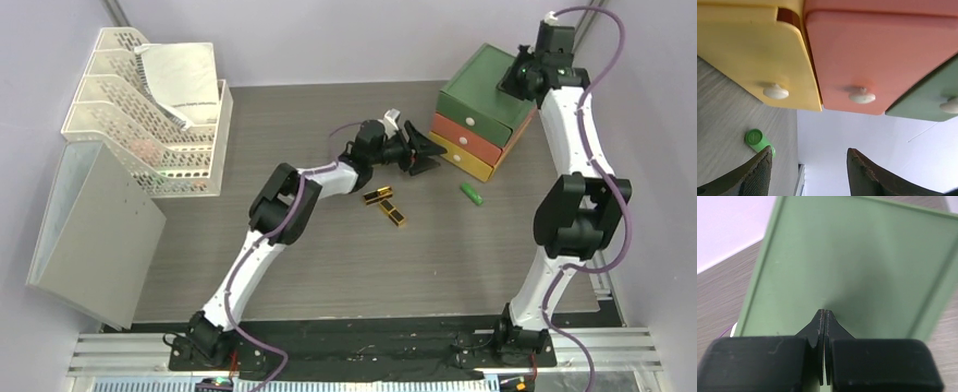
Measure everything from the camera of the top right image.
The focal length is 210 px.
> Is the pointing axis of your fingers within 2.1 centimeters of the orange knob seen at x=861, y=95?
no
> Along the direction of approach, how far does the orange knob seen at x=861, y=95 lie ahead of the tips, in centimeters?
Around 4.1 centimeters forward.
